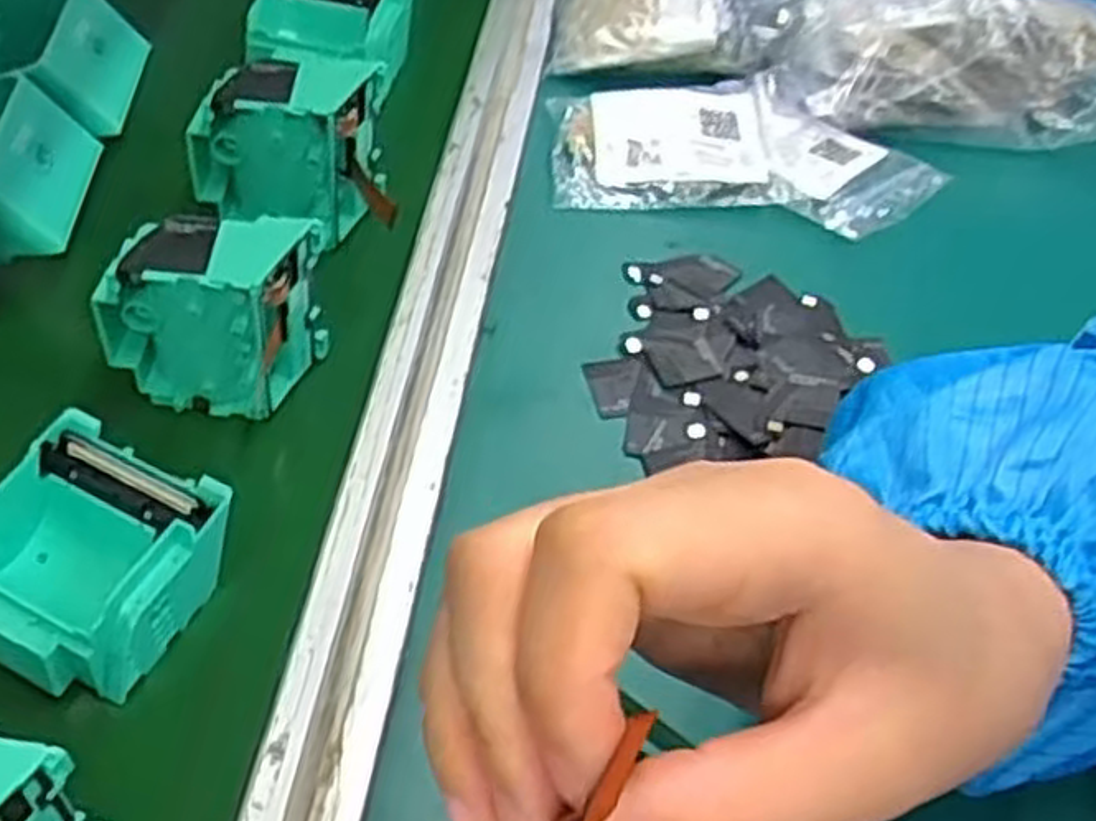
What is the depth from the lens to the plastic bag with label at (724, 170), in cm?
52.6
